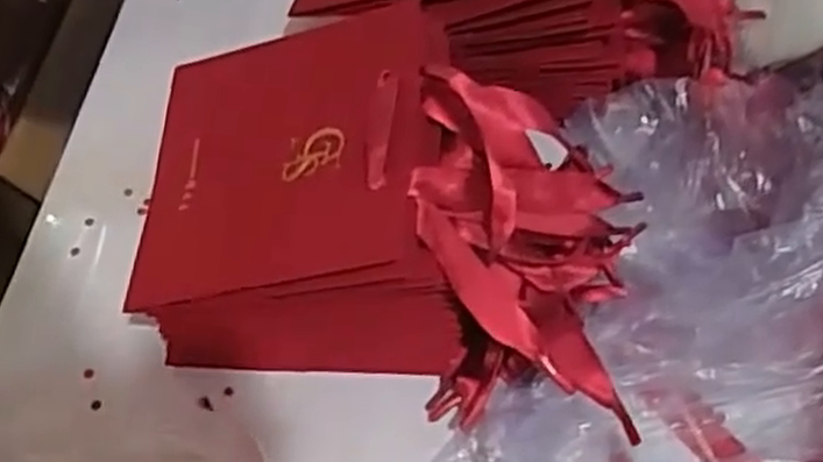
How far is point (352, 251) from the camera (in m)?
0.388
